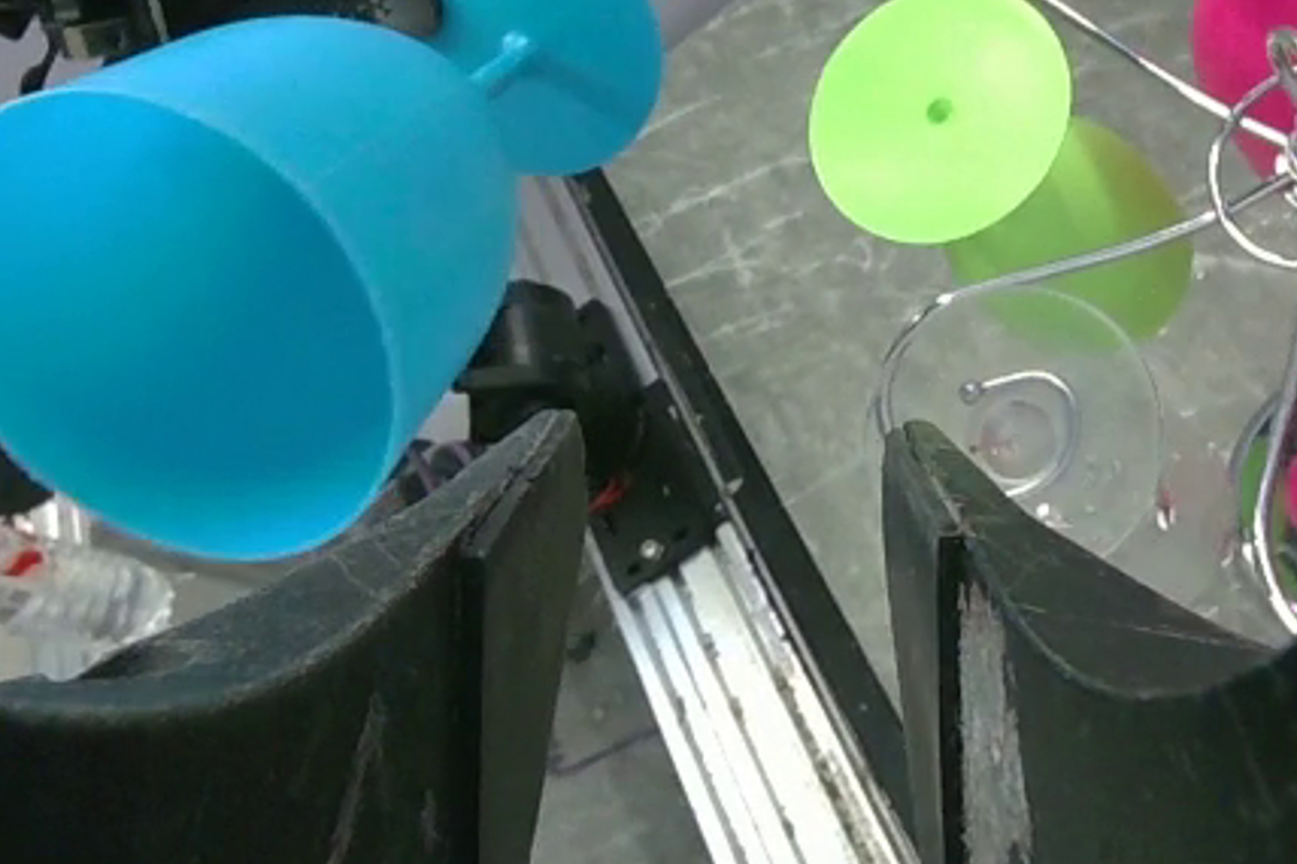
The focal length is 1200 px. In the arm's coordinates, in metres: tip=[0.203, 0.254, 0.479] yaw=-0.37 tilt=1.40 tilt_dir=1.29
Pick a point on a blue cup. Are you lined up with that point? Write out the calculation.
Blue cup: pixel (216, 265)
Where the gripper would land if lowered straight down: (1261, 785)
Error right in the picture ≈ -0.107 m
Error up in the picture ≈ 0.047 m
Picture right, in the arm's axes = (cos(yaw), sin(yaw)) = (cos(-0.37), sin(-0.37)) = (0.932, -0.362)
Picture up, in the arm's axes = (-sin(yaw), cos(yaw)) = (0.362, 0.932)
Move = error right × picture right + error up × picture up = -0.107 × (0.932, -0.362) + 0.047 × (0.362, 0.932) = (-0.083, 0.083) m
Goal = tip + move = (0.203, 0.254) + (-0.083, 0.083) = (0.120, 0.337) m
Distance to move = √((-0.083)² + 0.083²) = 0.117 m
Lined up (within 0.02 m)? 0.117 ≥ 0.02, so no
